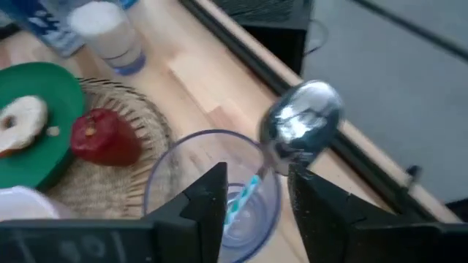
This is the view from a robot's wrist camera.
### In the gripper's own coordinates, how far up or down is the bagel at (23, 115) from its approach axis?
42 mm down

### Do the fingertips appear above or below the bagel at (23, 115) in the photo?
below

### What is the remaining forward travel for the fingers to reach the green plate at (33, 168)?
192 mm

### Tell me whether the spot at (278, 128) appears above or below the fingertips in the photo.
above

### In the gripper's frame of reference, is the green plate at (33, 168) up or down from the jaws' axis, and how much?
105 mm down

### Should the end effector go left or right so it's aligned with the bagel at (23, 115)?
left

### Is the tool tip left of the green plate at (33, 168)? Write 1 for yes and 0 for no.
0

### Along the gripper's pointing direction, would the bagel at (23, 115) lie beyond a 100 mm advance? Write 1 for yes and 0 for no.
1

